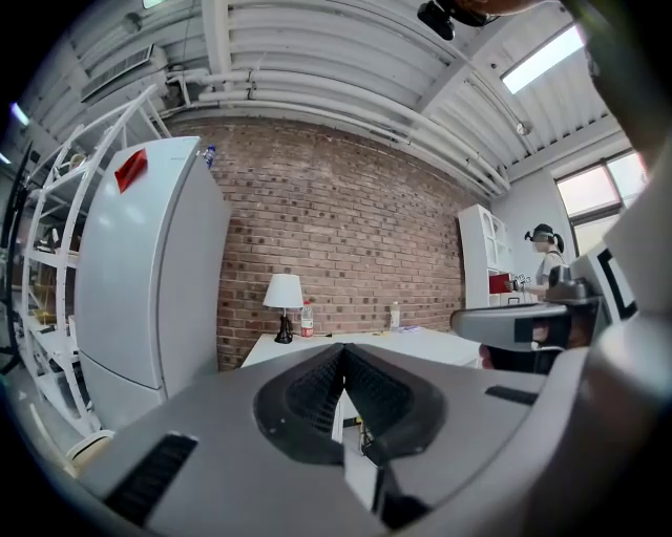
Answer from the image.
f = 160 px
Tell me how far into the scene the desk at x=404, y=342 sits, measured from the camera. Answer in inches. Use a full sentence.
Seen from the camera, the desk at x=404, y=342 lies at a depth of 32.7 inches.
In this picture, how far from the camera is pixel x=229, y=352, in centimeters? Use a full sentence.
In this image, the depth of pixel x=229, y=352 is roughly 79.7 centimeters.
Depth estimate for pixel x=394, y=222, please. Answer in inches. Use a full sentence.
The distance between the lens and pixel x=394, y=222 is 49.4 inches.
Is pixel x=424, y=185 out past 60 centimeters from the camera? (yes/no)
Yes
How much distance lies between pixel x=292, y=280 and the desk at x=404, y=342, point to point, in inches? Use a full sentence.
The distance of pixel x=292, y=280 from the desk at x=404, y=342 is about 28.4 inches.
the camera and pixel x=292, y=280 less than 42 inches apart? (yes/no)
Yes
